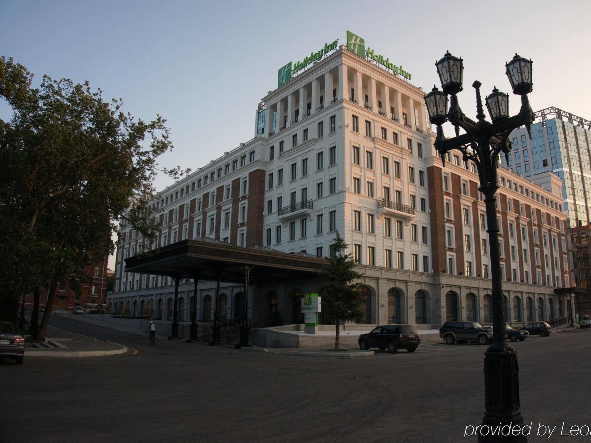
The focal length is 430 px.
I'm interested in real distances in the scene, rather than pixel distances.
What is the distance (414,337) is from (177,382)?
17.6 m

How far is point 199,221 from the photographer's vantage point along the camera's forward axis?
61531mm

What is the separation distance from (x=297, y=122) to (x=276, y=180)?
681 cm

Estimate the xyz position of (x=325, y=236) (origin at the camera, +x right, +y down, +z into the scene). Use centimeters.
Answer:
(281, 136, 4021)

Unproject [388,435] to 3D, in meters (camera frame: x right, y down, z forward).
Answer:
(1.63, 3.76, 7.45)

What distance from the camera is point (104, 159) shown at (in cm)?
2448

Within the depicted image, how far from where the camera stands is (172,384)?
13.4 metres

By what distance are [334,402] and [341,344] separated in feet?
70.7

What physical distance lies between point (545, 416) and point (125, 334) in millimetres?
40757

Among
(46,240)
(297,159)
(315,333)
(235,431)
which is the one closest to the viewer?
(235,431)

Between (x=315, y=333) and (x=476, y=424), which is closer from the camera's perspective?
(x=476, y=424)

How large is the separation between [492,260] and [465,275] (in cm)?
4485

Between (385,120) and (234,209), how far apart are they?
21.2 m

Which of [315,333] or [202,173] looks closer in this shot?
[315,333]

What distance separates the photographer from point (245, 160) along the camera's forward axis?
5357cm

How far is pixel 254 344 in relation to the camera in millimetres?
32084

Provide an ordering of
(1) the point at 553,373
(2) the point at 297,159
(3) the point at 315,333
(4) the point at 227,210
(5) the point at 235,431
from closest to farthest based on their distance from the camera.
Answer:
1. (5) the point at 235,431
2. (1) the point at 553,373
3. (3) the point at 315,333
4. (2) the point at 297,159
5. (4) the point at 227,210

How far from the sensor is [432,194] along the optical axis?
47.5m

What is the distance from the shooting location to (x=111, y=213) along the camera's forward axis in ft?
86.8

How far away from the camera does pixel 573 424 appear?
790 centimetres

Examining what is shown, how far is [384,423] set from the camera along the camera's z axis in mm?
8277

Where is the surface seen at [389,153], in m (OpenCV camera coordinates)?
(9.97, -7.17, 44.80)
